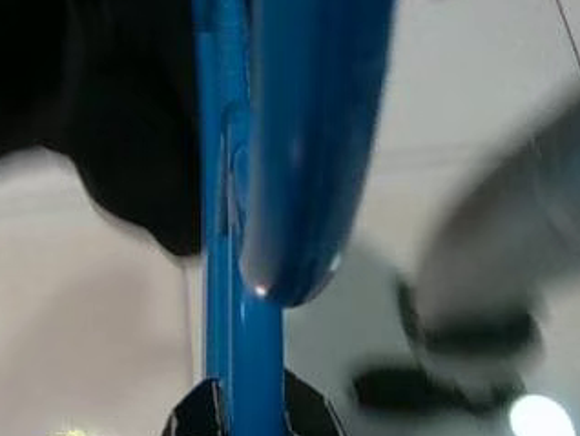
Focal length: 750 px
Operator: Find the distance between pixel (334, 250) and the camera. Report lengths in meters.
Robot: ~0.065 metres
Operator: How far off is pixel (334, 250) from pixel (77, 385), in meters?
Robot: ~0.802 metres
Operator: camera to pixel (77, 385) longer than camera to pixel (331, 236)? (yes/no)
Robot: yes
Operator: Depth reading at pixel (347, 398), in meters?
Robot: ~0.818 metres
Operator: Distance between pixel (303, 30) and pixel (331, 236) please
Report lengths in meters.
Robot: ~0.018 metres
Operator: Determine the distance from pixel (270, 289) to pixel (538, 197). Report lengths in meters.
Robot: ~0.367 metres
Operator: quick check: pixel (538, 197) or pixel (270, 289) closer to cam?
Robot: pixel (270, 289)
